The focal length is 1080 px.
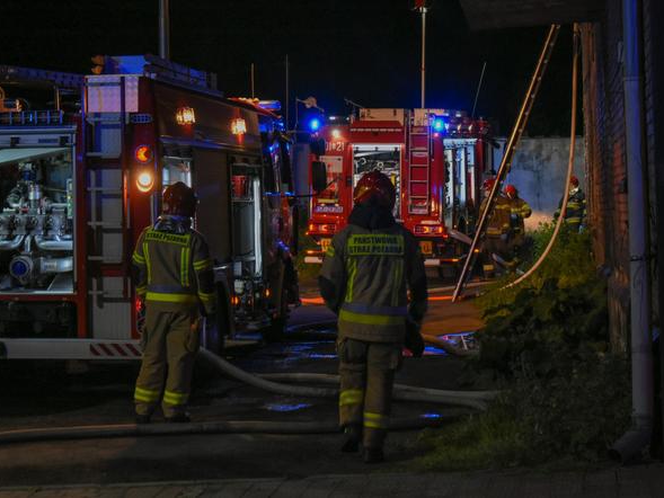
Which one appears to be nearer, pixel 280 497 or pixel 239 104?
pixel 280 497

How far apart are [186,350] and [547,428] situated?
2766 mm

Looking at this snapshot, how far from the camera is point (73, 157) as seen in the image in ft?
27.5

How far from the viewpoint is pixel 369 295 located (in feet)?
20.1

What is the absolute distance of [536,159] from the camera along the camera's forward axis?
2388 centimetres

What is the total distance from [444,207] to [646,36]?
44.0 feet

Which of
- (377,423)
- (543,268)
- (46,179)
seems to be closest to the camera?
(377,423)

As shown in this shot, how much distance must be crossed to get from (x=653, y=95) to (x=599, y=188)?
4.37m

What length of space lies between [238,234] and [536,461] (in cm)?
557

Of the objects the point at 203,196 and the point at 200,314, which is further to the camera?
the point at 203,196

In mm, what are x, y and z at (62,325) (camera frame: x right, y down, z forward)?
(-2136, 603, 8583)

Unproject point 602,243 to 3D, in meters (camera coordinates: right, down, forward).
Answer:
(2.42, -0.05, 9.68)

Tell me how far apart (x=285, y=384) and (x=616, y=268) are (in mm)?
2692

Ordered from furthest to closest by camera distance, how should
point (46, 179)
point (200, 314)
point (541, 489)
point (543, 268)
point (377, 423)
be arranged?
point (543, 268) → point (46, 179) → point (200, 314) → point (377, 423) → point (541, 489)

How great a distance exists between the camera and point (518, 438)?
576 cm

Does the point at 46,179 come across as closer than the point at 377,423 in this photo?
No

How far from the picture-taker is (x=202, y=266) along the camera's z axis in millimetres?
7440

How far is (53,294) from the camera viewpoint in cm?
854

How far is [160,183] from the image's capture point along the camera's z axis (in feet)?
27.7

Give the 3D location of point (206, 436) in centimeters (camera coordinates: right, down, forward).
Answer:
(-80, 121, 696)

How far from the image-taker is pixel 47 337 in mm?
8707

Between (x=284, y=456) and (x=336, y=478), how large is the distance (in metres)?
0.93

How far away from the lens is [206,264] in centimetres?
747
